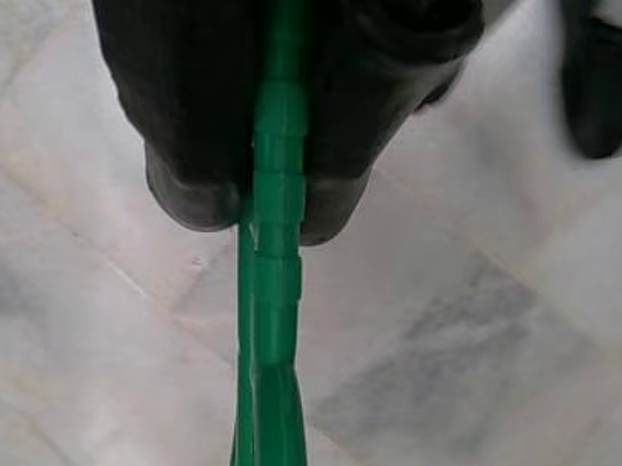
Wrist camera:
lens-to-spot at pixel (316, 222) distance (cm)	9
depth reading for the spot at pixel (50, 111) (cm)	59
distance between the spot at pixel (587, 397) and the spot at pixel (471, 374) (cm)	12
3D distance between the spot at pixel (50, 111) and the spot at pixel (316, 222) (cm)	58
